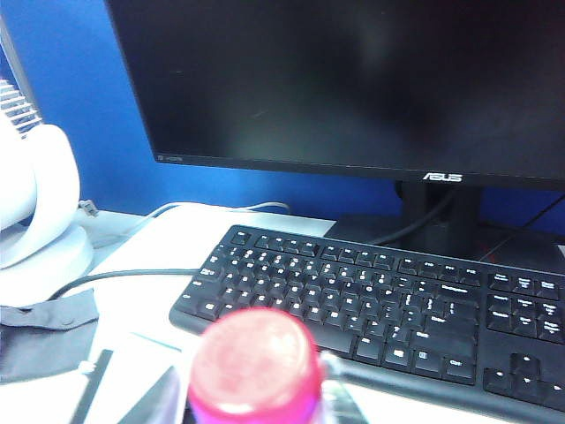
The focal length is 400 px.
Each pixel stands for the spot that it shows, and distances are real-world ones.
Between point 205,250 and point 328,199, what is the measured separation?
18.4 cm

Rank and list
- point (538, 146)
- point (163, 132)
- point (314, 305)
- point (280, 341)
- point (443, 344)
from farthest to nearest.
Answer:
1. point (163, 132)
2. point (314, 305)
3. point (443, 344)
4. point (538, 146)
5. point (280, 341)

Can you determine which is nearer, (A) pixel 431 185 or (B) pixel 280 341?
(B) pixel 280 341

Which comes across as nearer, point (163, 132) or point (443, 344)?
point (443, 344)

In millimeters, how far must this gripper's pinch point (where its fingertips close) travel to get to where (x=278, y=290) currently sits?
317

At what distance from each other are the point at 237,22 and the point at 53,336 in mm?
351

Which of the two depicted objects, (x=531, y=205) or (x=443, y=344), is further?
(x=531, y=205)

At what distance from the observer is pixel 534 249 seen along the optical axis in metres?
0.450

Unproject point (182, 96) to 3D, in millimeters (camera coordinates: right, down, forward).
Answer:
(-105, -113, 400)

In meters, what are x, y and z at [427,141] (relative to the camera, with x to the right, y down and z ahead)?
(0.117, -0.058, 0.337)

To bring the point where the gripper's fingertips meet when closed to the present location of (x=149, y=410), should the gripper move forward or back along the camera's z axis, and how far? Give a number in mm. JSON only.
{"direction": "back", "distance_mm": 18}

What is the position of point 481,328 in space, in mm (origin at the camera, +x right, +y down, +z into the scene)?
(166, 100, 345)

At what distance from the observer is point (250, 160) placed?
41.6cm

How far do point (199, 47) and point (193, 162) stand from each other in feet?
0.414

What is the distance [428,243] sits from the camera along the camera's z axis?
1.399 feet

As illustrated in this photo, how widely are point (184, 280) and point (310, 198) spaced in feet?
0.690

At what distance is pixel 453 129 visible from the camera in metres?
0.324

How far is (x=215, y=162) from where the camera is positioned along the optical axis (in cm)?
43.4

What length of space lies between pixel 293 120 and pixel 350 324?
194 millimetres

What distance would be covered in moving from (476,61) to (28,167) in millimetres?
483

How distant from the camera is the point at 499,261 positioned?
1.400ft

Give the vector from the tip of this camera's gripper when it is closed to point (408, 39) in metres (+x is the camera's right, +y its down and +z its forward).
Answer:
(0.098, -0.164, 0.203)

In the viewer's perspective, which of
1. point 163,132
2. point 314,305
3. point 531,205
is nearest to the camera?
point 314,305

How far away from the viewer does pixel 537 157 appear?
31.3cm

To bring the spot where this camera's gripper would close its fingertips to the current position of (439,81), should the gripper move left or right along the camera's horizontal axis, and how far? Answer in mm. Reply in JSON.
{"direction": "right", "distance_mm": 125}

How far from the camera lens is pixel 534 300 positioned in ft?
1.177

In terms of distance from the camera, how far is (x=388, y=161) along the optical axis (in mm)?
359
